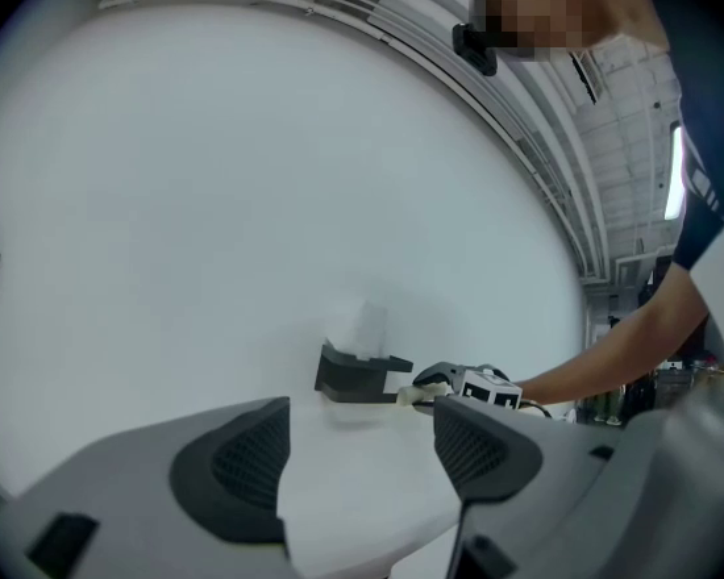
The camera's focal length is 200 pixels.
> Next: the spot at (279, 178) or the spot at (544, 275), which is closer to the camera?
the spot at (279, 178)
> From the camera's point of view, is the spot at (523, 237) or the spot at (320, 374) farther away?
the spot at (523, 237)
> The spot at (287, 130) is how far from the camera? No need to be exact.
39cm
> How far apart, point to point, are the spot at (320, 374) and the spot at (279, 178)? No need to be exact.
42cm
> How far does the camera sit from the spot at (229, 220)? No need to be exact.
32cm
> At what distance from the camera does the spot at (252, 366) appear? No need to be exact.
32cm
